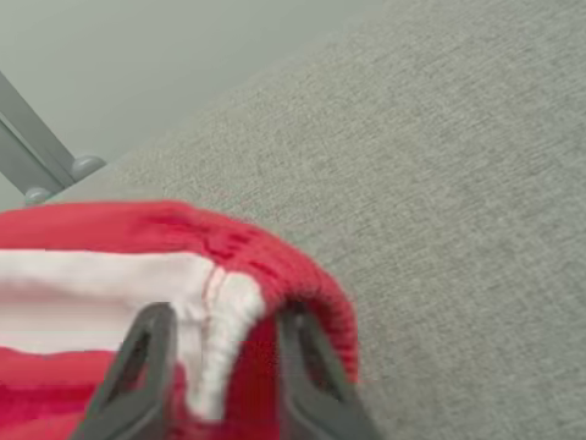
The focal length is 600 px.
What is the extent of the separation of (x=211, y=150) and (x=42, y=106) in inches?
16.82

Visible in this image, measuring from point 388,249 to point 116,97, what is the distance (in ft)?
1.693

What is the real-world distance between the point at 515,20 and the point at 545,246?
107 mm

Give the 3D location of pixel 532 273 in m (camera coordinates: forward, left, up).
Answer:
(0.143, -0.053, -0.012)

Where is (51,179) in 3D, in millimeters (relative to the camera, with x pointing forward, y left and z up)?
(651, 269, 47)

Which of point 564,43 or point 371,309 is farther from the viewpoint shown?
point 564,43

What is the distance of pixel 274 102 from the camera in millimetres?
259

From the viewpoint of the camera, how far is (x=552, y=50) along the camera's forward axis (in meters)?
0.200

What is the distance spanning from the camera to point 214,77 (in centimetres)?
62.9

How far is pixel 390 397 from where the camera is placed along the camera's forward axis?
133mm

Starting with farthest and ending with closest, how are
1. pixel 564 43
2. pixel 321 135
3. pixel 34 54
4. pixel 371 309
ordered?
pixel 34 54
pixel 321 135
pixel 564 43
pixel 371 309

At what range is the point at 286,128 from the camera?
9.33 inches

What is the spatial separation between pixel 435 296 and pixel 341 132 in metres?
0.085

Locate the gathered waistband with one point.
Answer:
[214, 358]

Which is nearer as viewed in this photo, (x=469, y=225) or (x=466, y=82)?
(x=469, y=225)

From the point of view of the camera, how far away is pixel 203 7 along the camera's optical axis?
58.7cm

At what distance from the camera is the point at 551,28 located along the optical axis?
20.9 cm

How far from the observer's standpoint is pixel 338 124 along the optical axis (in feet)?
0.731
